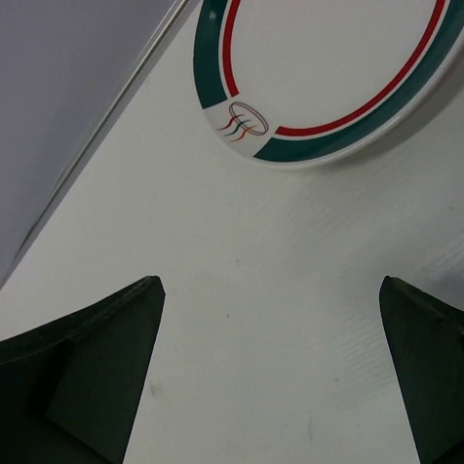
(1) how far away is the plate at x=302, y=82 from the camera in this shot
[1] 194.5 cm
[2] 50.5 cm
[3] 99.1 cm
[4] 25.7 cm
Solution: 4
(2) Sideways, where's the plate compared to the fingertips?
[1] right: 2.1 cm
[2] left: 2.1 cm
Solution: 1
